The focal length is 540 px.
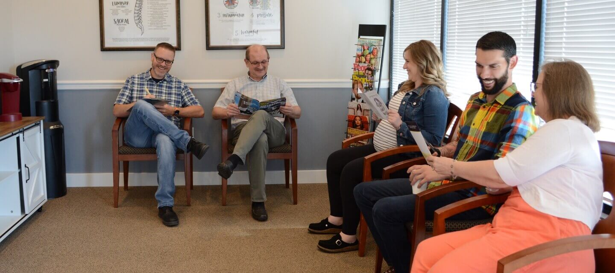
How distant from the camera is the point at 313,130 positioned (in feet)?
15.7

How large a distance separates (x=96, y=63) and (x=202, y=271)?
2404mm

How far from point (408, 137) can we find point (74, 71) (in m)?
2.98

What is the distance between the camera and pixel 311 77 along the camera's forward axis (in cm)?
471

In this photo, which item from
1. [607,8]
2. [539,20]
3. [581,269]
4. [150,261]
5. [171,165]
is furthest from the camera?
[171,165]

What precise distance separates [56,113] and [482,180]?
137 inches

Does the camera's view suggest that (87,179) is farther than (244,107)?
Yes

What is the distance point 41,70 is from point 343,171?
2499 millimetres

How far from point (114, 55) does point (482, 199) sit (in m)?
3.45

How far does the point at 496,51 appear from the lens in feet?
7.27

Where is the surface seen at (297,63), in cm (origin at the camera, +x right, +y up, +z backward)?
(-9, 63, -466)

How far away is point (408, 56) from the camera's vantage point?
3053 millimetres

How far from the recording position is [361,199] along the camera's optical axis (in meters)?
2.69

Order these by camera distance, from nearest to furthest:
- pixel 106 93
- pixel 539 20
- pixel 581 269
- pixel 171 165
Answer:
pixel 581 269
pixel 539 20
pixel 171 165
pixel 106 93

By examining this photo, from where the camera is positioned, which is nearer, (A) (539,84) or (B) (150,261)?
(A) (539,84)

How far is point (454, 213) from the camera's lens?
6.70 feet

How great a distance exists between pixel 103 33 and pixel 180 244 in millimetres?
2095

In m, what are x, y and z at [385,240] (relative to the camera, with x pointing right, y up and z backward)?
(0.34, -0.46, -2.38)

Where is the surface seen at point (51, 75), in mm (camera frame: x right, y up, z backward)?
(-1960, 465, -4145)

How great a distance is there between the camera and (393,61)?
468 cm

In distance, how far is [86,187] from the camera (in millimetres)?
4629

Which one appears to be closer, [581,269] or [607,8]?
[581,269]

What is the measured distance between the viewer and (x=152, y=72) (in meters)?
4.21
